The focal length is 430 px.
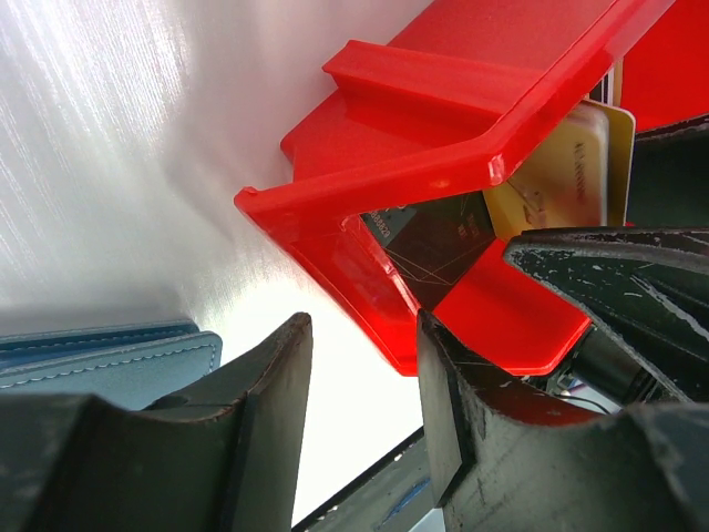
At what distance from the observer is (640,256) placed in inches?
4.12

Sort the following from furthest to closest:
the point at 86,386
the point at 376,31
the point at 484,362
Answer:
the point at 376,31, the point at 86,386, the point at 484,362

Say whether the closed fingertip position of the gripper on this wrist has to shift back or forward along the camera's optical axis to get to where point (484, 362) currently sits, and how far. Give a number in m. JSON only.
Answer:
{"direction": "back", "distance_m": 0.053}

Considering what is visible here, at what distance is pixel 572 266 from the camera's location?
12.1 cm

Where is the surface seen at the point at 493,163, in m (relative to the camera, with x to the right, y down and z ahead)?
(0.026, -0.020, 0.083)

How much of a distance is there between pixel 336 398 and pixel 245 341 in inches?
2.97

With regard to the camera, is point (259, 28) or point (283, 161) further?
point (283, 161)

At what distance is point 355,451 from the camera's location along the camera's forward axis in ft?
0.860

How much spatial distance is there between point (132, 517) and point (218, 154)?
0.106 m

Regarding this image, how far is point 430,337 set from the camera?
117 millimetres

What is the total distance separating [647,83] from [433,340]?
16.7 cm

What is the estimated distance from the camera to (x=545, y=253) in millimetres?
122

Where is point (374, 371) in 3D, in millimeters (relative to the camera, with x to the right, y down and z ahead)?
(8, 57, 236)

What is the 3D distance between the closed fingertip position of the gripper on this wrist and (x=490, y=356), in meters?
0.055

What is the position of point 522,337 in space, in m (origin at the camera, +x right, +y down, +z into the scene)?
(0.064, 0.028, 0.169)

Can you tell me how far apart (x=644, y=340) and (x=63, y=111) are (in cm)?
16.3

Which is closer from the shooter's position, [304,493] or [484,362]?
[484,362]

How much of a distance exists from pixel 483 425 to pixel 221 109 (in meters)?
0.108

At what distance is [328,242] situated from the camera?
0.115 meters

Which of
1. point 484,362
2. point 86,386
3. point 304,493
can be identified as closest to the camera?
point 484,362

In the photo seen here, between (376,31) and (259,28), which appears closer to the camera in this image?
(259,28)

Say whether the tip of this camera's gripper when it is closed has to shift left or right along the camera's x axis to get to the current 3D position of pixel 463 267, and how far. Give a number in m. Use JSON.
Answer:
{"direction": "right", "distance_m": 0.045}

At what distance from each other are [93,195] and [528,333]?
0.155m

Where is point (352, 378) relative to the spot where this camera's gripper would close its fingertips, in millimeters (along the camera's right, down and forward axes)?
(-5, 39, 77)

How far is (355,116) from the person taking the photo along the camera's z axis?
123 millimetres

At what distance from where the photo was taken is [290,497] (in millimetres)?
110

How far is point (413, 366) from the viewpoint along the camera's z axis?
0.166 metres
